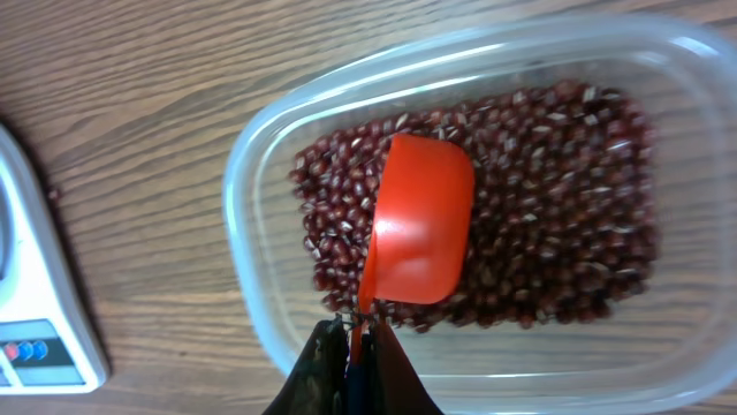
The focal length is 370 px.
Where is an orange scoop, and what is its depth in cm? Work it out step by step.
Position in the image: (426, 190)
Edges: (405, 301), (438, 141)
Apparent size = √((438 - 405)² + (301 - 141)²) = 163 px
True size ≈ 5.9 cm
Depth = focal length × true size / apparent size = 370 × 5.9 / 163 = 13.4 cm
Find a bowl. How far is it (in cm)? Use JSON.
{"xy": [643, 362], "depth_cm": 17.6}
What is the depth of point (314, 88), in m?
0.187
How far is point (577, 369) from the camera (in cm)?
18.5
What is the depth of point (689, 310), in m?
0.167
